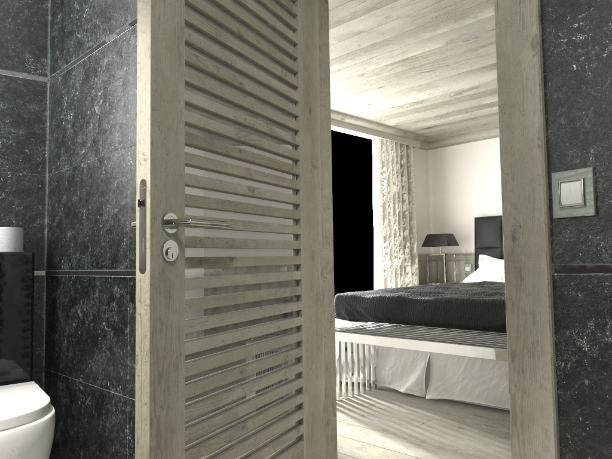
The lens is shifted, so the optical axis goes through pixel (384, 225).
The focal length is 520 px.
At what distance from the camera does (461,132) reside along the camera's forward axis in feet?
23.4

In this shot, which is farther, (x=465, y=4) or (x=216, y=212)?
(x=465, y=4)

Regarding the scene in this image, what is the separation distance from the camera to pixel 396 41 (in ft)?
13.4

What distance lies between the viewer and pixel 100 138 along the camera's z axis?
255 cm

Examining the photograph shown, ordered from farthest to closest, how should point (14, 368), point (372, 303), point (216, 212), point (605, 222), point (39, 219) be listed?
point (372, 303)
point (39, 219)
point (14, 368)
point (216, 212)
point (605, 222)

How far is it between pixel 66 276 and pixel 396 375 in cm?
252

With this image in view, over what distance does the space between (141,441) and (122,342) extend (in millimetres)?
1007

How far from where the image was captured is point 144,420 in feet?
4.76

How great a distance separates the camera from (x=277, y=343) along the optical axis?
2.07 metres

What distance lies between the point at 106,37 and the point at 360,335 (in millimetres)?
2413

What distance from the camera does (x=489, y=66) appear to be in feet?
15.3

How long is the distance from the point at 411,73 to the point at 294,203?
293 centimetres

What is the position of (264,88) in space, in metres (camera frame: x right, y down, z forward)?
(-0.48, -0.55, 2.10)

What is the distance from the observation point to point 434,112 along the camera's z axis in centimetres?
610

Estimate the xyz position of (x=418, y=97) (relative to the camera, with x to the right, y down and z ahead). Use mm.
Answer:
(364, -1356, 5512)

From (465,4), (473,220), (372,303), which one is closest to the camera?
(465,4)

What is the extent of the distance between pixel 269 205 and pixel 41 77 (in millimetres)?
1953

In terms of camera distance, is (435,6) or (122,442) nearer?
(122,442)

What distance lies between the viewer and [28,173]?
2961 millimetres

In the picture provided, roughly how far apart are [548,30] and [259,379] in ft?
5.06

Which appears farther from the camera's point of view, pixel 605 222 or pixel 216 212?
pixel 216 212

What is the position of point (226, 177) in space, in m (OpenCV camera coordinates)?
(-0.56, -0.17, 1.85)

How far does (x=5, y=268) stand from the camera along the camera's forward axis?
2.67 m
